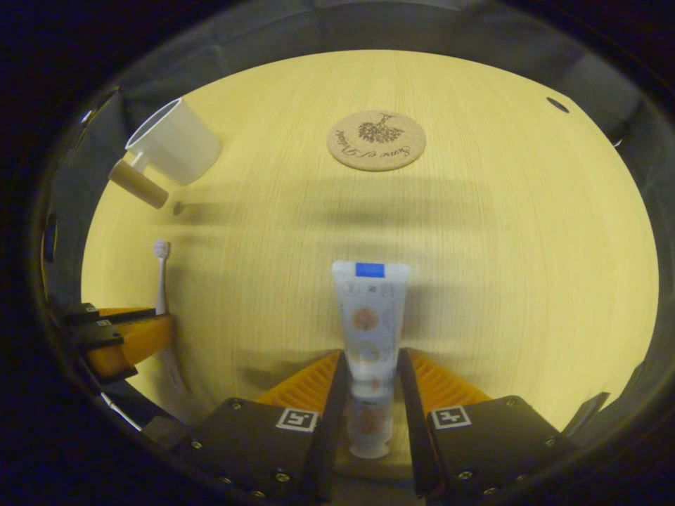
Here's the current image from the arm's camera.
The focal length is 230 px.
Input: Depth estimate for the spot at x=526, y=343, please.
Output: Approximately 0.115m.
Input: Farther one, the spot at x=427, y=190 or the spot at x=441, y=348?
Output: The spot at x=427, y=190 is further.
Input: Give me the range from the camera to the spot at x=488, y=336.
Output: It's 0.125m away.
Input: depth from camera for the spot at x=472, y=371
Output: It's 0.121m away.
Input: How far from the camera would you say the spot at x=426, y=231 is?
Output: Looks like 0.154m.
Input: Work out how far the spot at x=340, y=348 is from the camera's viewpoint.
Output: It's 0.145m away.
Input: How far do you reckon the spot at x=488, y=336 is from the spot at x=340, y=348?
Output: Approximately 0.107m.
